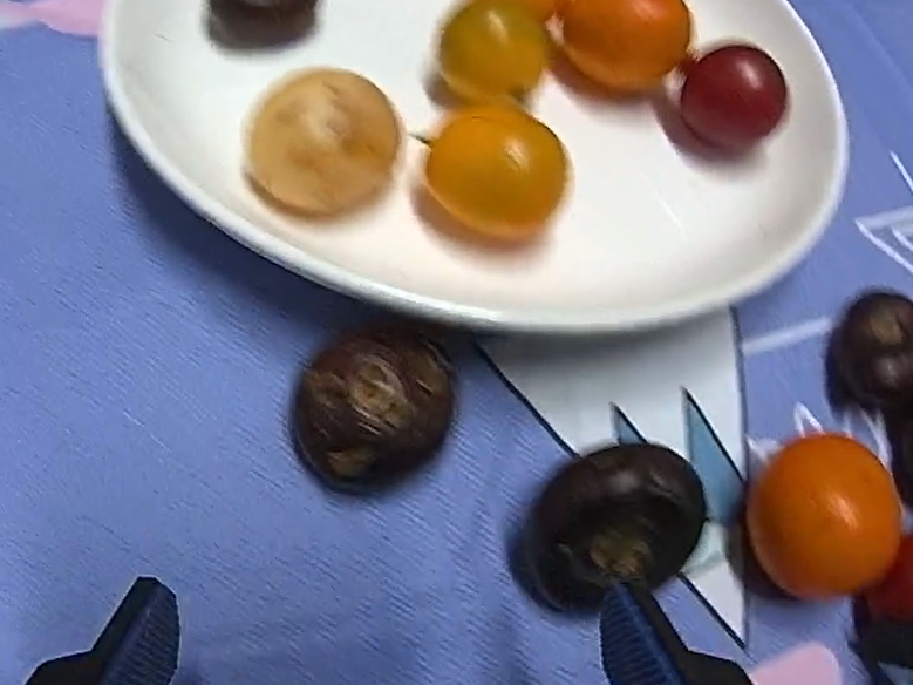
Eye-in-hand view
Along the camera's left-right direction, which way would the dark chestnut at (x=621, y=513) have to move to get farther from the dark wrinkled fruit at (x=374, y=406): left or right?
right
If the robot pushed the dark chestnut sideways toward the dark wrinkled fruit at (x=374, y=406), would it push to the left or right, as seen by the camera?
left
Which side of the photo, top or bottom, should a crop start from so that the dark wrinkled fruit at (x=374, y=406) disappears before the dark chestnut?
top
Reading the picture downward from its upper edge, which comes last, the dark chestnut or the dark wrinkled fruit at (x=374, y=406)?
the dark chestnut
